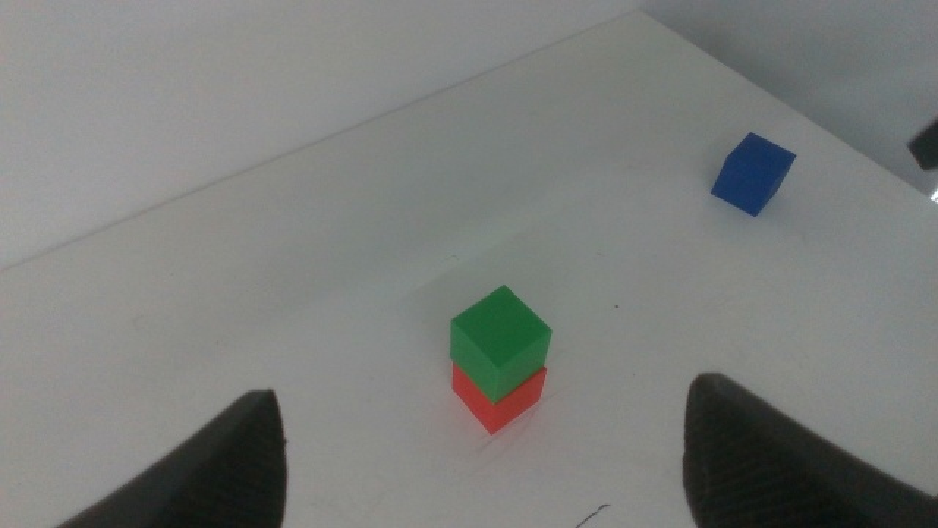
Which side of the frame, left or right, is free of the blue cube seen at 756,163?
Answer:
left
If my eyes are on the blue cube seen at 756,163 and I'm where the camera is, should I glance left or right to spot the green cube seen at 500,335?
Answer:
left
